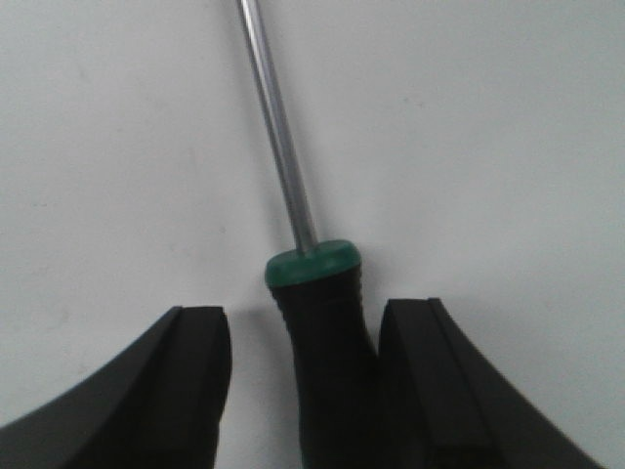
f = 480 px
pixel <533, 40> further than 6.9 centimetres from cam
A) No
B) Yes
B

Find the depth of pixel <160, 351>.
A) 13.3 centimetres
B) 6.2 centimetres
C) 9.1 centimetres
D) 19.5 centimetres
C

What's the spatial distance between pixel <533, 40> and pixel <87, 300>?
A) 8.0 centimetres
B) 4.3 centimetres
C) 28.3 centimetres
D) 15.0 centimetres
D

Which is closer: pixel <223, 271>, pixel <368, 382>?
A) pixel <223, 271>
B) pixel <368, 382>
B

